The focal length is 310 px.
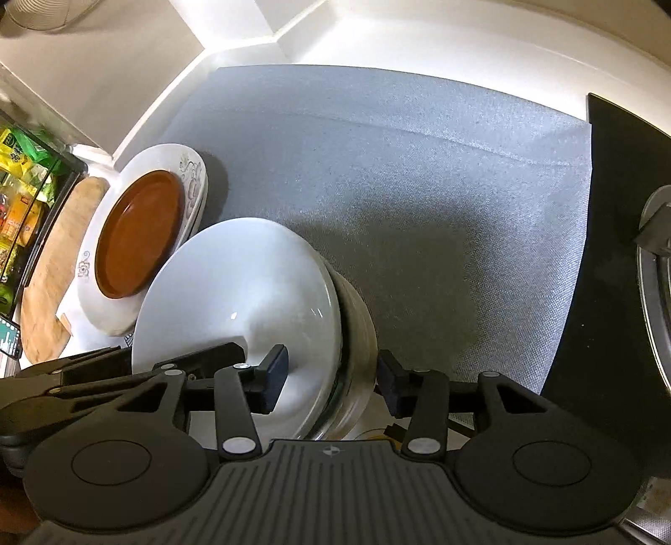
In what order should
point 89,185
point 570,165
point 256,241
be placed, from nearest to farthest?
1. point 256,241
2. point 570,165
3. point 89,185

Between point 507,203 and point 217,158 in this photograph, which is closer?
point 507,203

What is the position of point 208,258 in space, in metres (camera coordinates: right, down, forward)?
(-0.067, -0.012, 0.164)

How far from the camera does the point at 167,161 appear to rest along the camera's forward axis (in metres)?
0.29

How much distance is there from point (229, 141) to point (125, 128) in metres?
0.18

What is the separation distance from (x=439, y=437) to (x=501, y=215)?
18.1 cm

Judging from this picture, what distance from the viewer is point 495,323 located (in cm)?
17.0

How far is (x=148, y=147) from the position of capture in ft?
1.20

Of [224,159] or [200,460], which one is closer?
[200,460]

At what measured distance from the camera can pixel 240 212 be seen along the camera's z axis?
0.27 meters

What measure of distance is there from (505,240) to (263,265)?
0.15 meters

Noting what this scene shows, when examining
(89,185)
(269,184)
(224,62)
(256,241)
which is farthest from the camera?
(89,185)

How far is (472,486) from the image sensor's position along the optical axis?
43 mm

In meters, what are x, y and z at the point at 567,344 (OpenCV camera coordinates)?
(0.145, 0.039, 0.150)

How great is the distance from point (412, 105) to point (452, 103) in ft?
0.12

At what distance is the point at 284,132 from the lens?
293 mm

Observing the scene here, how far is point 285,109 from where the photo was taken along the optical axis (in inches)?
12.05

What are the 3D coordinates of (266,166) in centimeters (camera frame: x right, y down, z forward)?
(-6.1, -11.0, 28.3)

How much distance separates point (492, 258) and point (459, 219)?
3.7 centimetres

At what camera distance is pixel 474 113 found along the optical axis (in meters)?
0.23

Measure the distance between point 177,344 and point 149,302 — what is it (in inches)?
1.15

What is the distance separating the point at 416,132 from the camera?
0.790 ft
